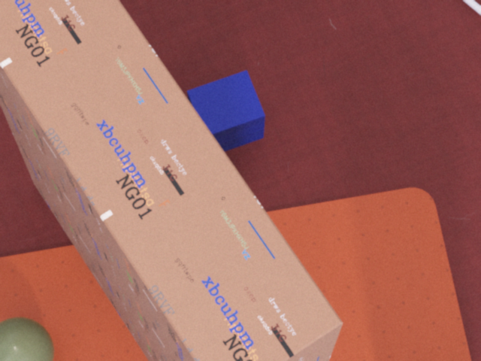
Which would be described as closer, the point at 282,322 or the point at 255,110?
the point at 282,322

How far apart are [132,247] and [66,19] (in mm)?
102

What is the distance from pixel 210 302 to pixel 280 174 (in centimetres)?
31.1

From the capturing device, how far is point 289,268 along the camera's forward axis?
0.564m

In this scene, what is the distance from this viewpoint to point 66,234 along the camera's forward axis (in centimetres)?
85.2

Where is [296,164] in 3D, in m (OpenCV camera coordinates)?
(0.034, -0.010, 0.866)

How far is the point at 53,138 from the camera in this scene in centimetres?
58.0

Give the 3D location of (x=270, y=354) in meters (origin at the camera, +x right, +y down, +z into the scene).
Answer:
(0.012, 0.067, 0.554)

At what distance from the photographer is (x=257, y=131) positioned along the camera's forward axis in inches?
33.65

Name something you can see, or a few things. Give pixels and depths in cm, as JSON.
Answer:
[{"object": "block", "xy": [230, 110], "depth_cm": 83.4}]

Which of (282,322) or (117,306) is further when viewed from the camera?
(117,306)

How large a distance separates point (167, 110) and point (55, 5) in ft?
0.218

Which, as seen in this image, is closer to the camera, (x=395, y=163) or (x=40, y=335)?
(x=40, y=335)

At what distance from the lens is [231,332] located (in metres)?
0.556

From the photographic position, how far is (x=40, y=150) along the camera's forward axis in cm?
66.0

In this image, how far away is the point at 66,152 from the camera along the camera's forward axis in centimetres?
57.8

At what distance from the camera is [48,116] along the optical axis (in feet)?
1.911

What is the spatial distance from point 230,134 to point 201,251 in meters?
0.281
